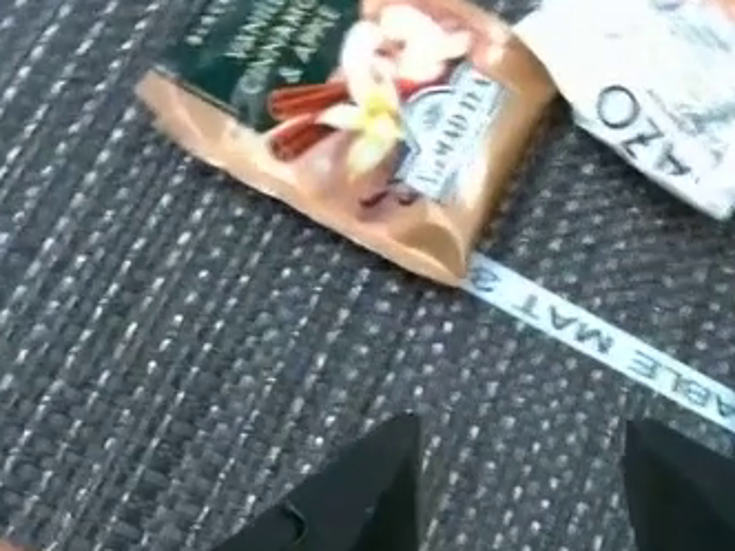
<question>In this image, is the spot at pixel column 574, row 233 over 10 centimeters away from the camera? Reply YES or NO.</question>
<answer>YES</answer>
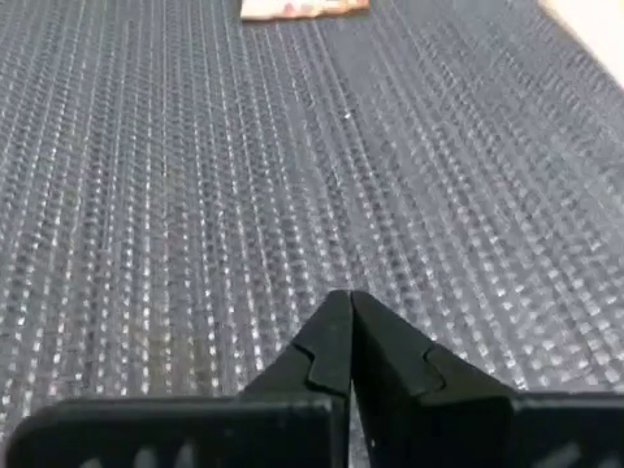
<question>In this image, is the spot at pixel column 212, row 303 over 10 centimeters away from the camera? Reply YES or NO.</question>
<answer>YES</answer>
